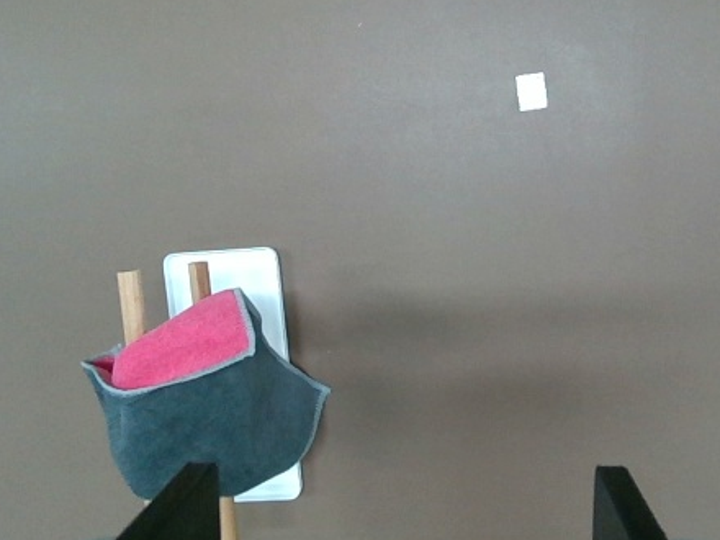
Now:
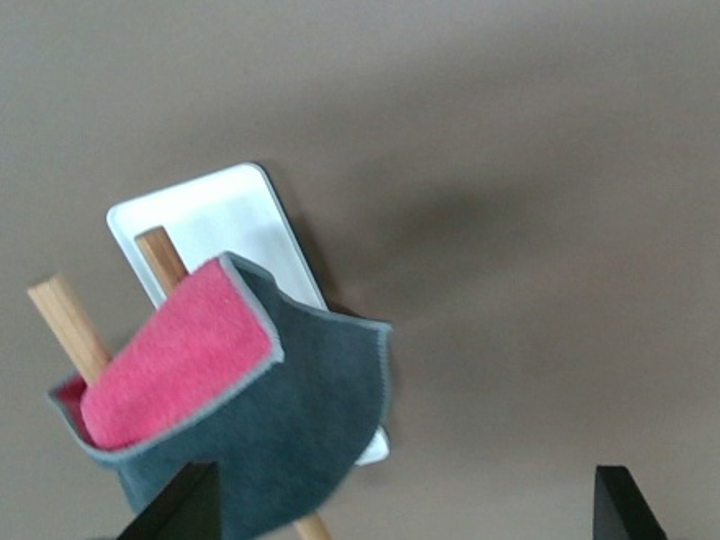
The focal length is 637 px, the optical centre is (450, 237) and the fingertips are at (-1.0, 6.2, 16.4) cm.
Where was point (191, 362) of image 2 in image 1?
[195, 344]
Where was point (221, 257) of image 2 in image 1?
[235, 290]
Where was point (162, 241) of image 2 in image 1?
[204, 271]
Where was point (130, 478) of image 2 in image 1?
[124, 418]
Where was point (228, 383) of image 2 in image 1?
[213, 363]
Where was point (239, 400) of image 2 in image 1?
[214, 384]
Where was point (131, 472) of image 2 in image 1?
[127, 413]
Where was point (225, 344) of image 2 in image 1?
[220, 338]
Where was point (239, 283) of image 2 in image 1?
[242, 305]
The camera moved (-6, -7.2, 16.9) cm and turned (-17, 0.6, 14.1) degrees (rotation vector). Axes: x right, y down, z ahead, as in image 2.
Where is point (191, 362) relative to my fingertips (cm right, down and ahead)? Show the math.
Same point in image 1: (195, 344)
Lens distortion: small
With the camera's turn undone = (195, 344) rotated by (17, -0.6, -14.1) degrees = (203, 215)
Parallax in y = 215 − 362 = -147 px
Pixels from centre = 215 − 237 = -22 px
Depth = (focal length × move down − pixels from centre × move ahead) ÷ parallax = (637 × (-7.2) − (-22) × 16.9) ÷ (-147) = (-4586.4 − (-371.8)) ÷ (-147) = -4214.6 ÷ (-147) = 28.7 cm
Right of the camera = (x − centre x) × depth ÷ focal length = (191 − 450) × 28.7 ÷ 637 = -11.7 cm
Down from the camera = (y − centre y) × depth ÷ focal length = (362 − 237) × 28.7 ÷ 637 = 5.6 cm
From the fingertips = (right, down, depth) − fingertips = (-11.7, 5.6, 28.7) − (-1.0, 6.2, 16.4) = (-10.7, -0.6, 12.3) cm
Would the fingertips close on that exact spot? no
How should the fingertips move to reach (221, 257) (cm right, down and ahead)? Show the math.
Same point in image 1: (235, 290)
Lens distortion: small
With the camera's turn undone = (235, 290) rotated by (17, -0.6, -14.1) degrees = (222, 154)
Parallax in y = 154 − 257 = -103 px
Pixels from centre = 154 − 237 = -83 px
Depth = (focal length × move down − pixels from centre × move ahead) ÷ parallax = (637 × (-7.2) − (-83) × 16.9) ÷ (-103) = (-4586.4 − (-1402.7)) ÷ (-103) = -3183.7 ÷ (-103) = 30.9 cm
Right of the camera = (x − centre x) × depth ÷ focal length = (221 − 450) × 30.9 ÷ 637 = -11.1 cm
Down from the camera = (y − centre y) × depth ÷ focal length = (257 − 237) × 30.9 ÷ 637 = 1.0 cm
From the fingertips = (right, down, depth) − fingertips = (-11.1, 1.0, 30.9) − (-1.0, 6.2, 16.4) = (-10.1, -5.2, 14.5) cm
Would the fingertips close on that exact spot? no
